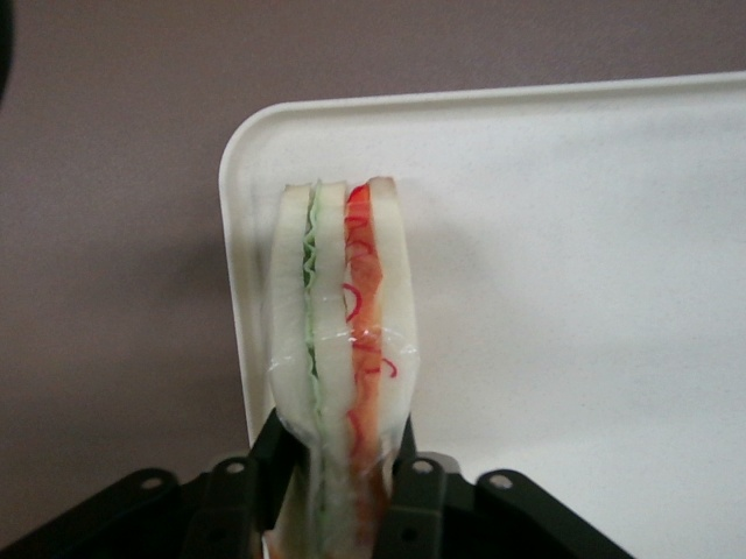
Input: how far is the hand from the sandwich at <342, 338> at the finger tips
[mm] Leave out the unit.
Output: 45
